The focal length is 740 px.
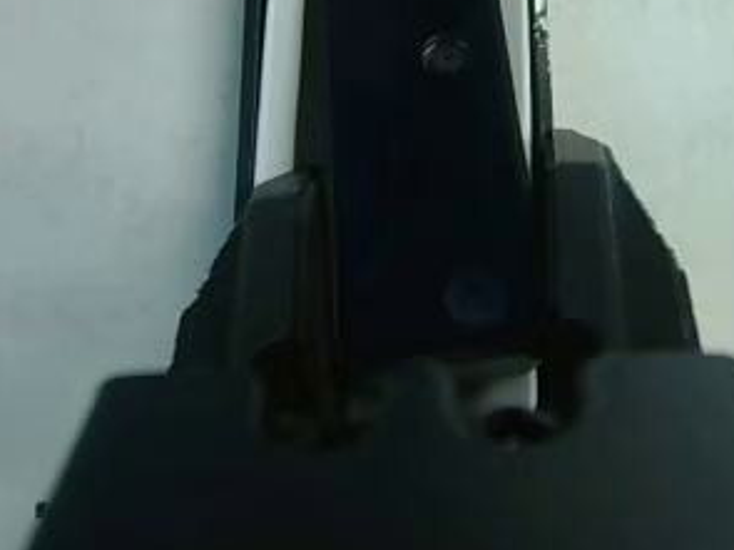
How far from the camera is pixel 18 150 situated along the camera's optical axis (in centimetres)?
13.8

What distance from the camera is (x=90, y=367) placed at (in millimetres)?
133

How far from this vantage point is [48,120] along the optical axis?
13.8 cm

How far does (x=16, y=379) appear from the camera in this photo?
133 mm

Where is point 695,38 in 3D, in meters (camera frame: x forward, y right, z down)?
(0.139, 0.066, -0.047)

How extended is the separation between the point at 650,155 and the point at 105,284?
0.103 meters

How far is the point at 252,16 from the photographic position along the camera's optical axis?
4.64 inches

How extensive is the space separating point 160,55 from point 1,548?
0.088m

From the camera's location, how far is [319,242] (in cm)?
9.9

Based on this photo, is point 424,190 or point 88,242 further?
point 88,242

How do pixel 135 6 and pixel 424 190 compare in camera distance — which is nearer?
pixel 424 190

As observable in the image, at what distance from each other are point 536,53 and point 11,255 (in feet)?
0.316

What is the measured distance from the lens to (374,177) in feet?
0.348

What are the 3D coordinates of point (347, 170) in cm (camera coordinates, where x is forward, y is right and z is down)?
(10.7, -0.3, -1.5)

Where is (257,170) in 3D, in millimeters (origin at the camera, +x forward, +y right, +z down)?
(111, -16, -16)

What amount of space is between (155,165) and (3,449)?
0.053m

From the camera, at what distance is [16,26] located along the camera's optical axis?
14.0 cm

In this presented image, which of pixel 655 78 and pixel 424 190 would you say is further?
pixel 655 78

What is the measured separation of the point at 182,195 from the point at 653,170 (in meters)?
0.088

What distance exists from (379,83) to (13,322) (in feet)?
0.249

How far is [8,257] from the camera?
0.444 feet
